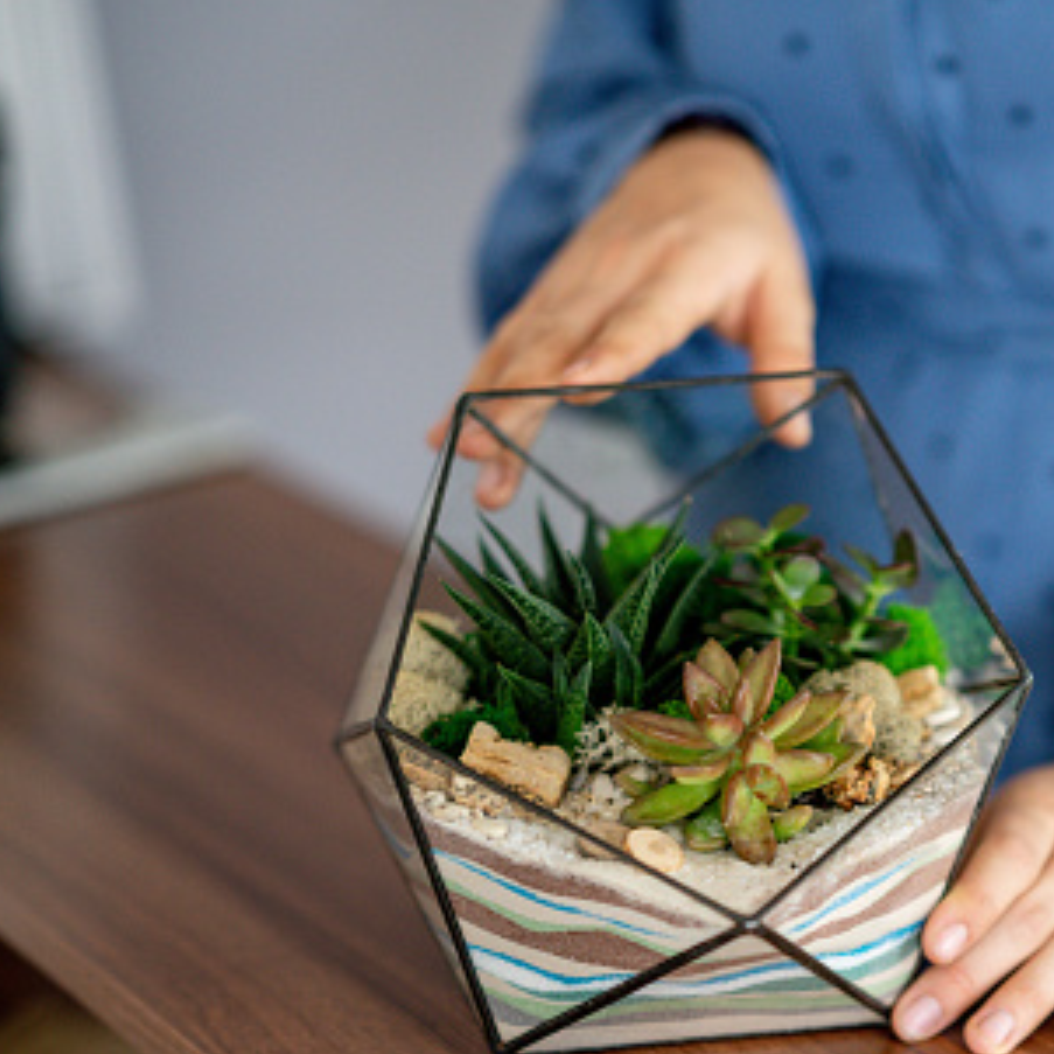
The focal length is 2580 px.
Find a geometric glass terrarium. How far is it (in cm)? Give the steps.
Position in the image: (590, 870)
Edges: (562, 1052), (821, 372)
Apparent size = √((821 - 562)² + (1052 - 372)²) = 728 px
Real size ≈ 21.0 cm
Depth = focal length · real size / apparent size = 2580 · 21.0 / 728 = 74.4 cm
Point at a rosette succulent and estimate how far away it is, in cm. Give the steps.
Position in the image: (737, 754)
Edges: (625, 814), (842, 698)
Apparent size = √((842 - 625)² + (814 - 698)²) = 246 px
Real size ≈ 6.8 cm
Depth = focal length · real size / apparent size = 2580 · 6.8 / 246 = 71.3 cm
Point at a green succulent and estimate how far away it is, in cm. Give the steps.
Position in the image: (572, 625)
Edges: (425, 733), (712, 569)
Apparent size = √((712 - 425)² + (733 - 569)²) = 331 px
Real size ≈ 9.7 cm
Depth = focal length · real size / apparent size = 2580 · 9.7 / 331 = 75.6 cm
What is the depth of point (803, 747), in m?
0.727
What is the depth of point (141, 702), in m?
1.084
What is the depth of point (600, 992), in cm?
74.7
